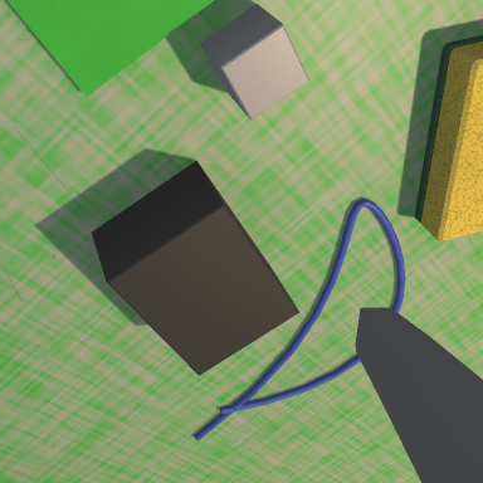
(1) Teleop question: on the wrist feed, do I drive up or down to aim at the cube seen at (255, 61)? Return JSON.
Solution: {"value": "up"}
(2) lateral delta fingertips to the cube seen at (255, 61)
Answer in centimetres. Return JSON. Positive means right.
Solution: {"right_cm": 4.4}
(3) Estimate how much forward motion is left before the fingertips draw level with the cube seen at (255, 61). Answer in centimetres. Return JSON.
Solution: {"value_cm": 16.0}
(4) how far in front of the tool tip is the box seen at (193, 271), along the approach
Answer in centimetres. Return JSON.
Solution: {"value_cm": 16.7}
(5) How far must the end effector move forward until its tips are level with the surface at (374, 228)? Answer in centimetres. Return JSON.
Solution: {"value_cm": 24.5}
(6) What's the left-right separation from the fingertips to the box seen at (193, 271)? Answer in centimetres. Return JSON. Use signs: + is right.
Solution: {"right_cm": 1.9}
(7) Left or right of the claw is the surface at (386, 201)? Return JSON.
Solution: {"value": "right"}
